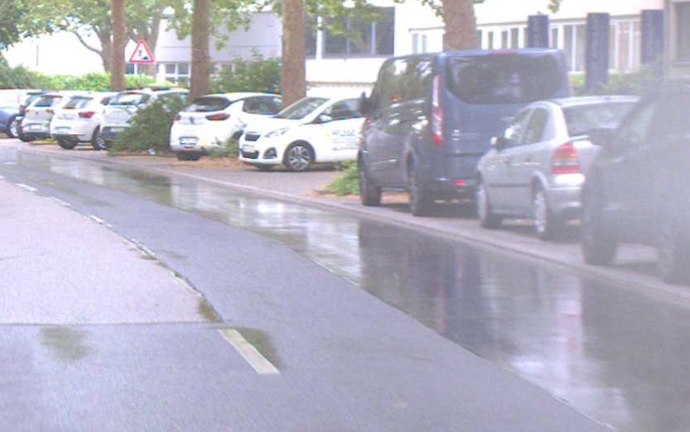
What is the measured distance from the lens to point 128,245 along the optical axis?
92.6 ft

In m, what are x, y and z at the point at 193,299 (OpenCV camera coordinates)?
(-1.13, 0.62, 21.06)

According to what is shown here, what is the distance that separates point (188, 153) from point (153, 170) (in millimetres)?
1330

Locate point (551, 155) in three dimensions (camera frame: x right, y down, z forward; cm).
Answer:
(212, -62, 2924)

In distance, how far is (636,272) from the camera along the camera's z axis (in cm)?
2380

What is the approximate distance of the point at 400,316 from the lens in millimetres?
19668

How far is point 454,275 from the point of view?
33.7 m

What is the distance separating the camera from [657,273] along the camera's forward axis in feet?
76.9

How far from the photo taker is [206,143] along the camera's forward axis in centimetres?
5660

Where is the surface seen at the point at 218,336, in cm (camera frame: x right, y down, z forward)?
(-81, 77, 1821)

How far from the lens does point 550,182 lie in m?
29.5

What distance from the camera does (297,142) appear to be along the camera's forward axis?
52.4m

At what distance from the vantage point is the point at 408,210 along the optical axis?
36.1 m

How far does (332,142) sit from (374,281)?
29.7 meters
